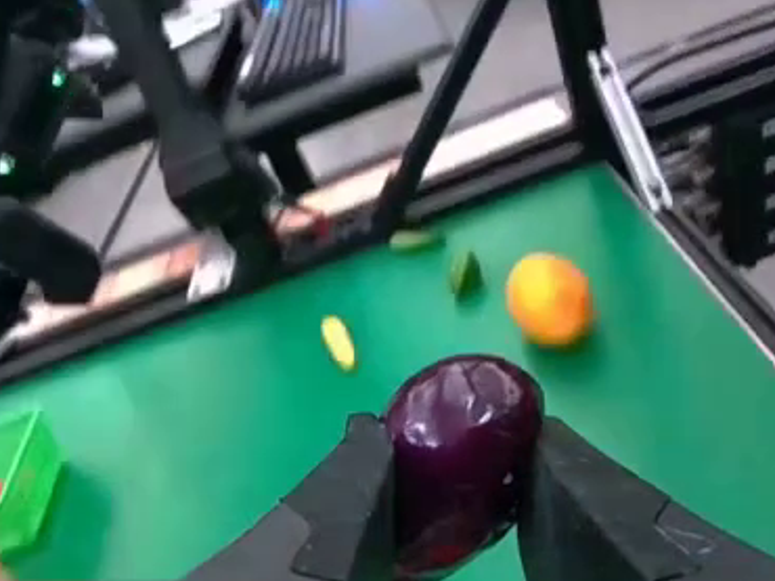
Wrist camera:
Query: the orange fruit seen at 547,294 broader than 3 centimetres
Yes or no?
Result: yes
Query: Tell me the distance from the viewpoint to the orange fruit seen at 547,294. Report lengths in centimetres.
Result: 46.2
